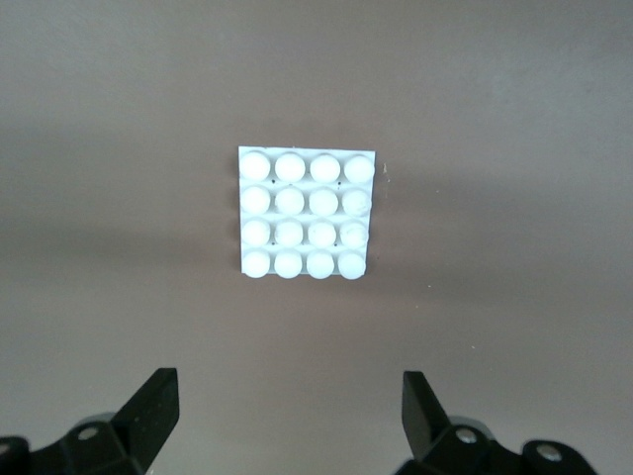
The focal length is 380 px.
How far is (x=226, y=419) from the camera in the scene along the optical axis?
1.510ft

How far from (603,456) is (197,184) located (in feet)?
2.054

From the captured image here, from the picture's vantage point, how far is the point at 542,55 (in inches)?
13.56

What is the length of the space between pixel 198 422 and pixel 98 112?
0.359 metres

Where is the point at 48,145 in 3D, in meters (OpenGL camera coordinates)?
(-0.248, 0.085, -0.347)

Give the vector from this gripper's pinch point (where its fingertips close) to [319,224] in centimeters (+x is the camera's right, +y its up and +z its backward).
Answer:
(1.2, 7.4, -20.5)

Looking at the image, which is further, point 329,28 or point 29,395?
point 29,395

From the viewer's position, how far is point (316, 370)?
44.4 centimetres

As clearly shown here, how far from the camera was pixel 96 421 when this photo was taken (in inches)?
4.45

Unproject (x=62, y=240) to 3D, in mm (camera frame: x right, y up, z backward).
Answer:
(-255, -2, -377)

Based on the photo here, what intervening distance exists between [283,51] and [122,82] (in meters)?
0.144

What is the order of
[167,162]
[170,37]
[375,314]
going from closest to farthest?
[170,37] → [167,162] → [375,314]

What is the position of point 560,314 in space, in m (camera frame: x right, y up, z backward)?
(0.278, -0.087, -0.437)

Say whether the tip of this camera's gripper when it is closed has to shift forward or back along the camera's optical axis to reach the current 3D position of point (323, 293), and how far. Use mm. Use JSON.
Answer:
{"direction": "forward", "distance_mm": 250}

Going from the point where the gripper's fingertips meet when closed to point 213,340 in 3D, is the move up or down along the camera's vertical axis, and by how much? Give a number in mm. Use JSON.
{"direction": "down", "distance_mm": 53}

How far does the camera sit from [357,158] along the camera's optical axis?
1.149ft

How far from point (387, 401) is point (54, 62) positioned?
1.596 feet

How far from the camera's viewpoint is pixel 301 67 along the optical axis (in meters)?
0.338

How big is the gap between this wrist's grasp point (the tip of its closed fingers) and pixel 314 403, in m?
0.326

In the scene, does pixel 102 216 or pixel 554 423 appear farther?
pixel 554 423

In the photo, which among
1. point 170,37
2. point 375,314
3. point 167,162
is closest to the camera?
point 170,37

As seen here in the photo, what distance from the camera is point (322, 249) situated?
1.273 ft

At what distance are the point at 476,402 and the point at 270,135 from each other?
0.401 m

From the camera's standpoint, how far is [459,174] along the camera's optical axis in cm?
37.7

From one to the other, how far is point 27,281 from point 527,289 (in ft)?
1.750

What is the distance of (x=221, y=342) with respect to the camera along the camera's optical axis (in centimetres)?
42.5

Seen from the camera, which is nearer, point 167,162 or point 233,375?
point 167,162
